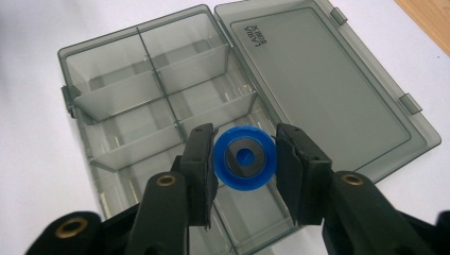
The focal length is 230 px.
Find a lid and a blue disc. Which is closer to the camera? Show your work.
Lid: at (333, 94), depth: about 22.3 cm
Blue disc: at (241, 183), depth: about 9.3 cm
Depths: 9.3 < 22.3
Closer: blue disc
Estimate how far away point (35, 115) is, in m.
0.205
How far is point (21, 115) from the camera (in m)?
0.204
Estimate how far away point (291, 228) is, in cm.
17.7
